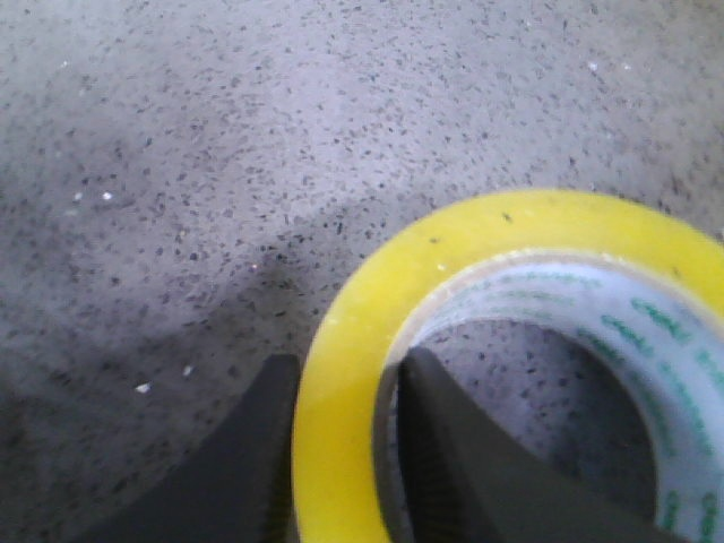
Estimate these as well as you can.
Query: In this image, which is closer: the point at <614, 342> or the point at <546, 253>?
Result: the point at <546, 253>
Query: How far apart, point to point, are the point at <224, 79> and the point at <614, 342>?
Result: 14.5 centimetres
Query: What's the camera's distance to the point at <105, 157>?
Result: 17.7 centimetres
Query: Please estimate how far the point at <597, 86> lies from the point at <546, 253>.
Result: 11.8 centimetres
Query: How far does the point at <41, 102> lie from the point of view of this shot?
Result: 18.3 centimetres
